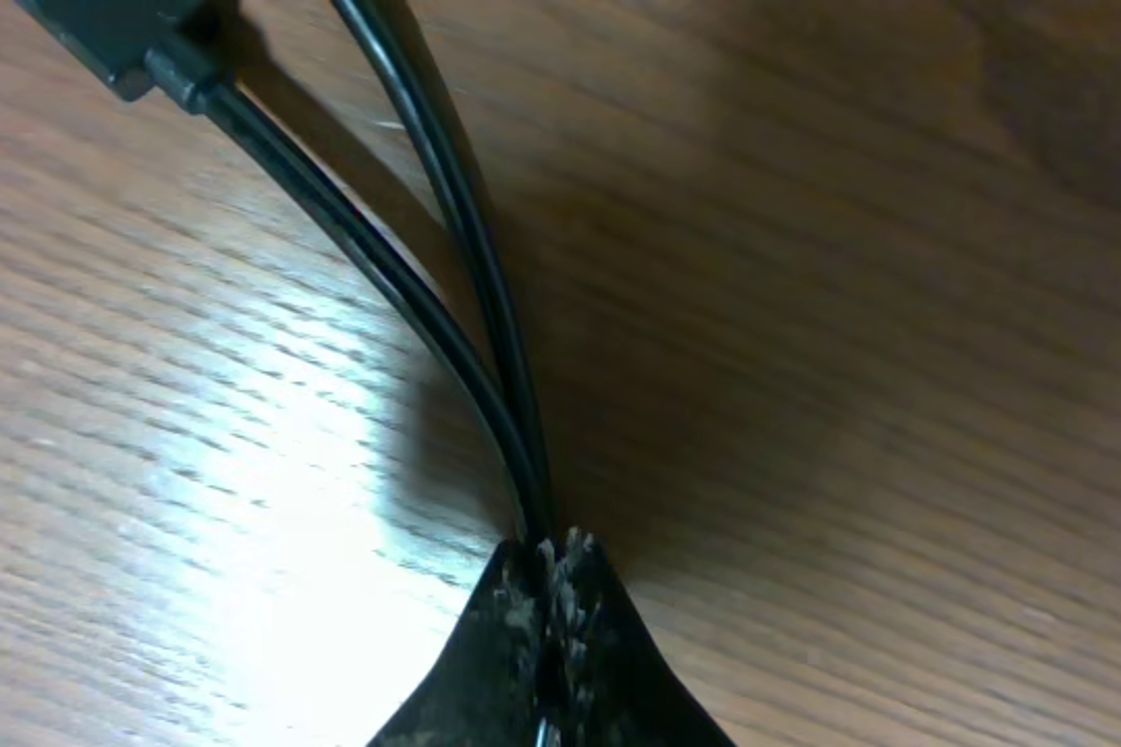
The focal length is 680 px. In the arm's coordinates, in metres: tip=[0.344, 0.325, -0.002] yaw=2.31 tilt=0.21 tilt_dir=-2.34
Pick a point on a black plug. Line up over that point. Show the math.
Black plug: at (138, 40)
Spot straight below the gripper: (535, 596)
Gap right in the picture ≈ -0.044 m
Gap up in the picture ≈ 0.074 m
Picture right, in the arm's axes = (cos(yaw), sin(yaw)) = (cos(2.31), sin(2.31)) = (-0.674, 0.739)
Picture up, in the arm's axes = (-sin(yaw), cos(yaw)) = (-0.739, -0.674)
Move = gap right · picture right + gap up · picture up = -0.044 · (-0.674, 0.739) + 0.074 · (-0.739, -0.674) = (-0.025, -0.082) m
New position = tip + move = (0.344, 0.325) + (-0.025, -0.082) = (0.319, 0.243) m
Distance to move = √((-0.025)² + (-0.082)²) = 0.086 m
Already lined up (within 0.02 m)? 0.086 ≥ 0.02, so no
